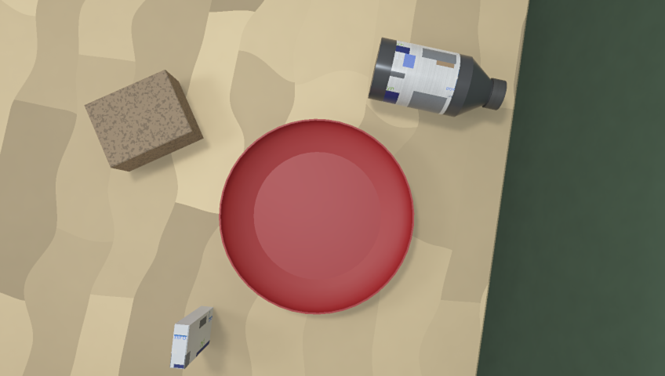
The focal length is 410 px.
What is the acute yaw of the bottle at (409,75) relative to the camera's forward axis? ~76°
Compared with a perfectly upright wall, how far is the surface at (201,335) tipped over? ~0°
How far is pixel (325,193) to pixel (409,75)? ~145 millimetres
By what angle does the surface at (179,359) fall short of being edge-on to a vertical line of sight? ~90°
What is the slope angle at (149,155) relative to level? ~90°
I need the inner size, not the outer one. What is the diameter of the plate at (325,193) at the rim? ~191 millimetres
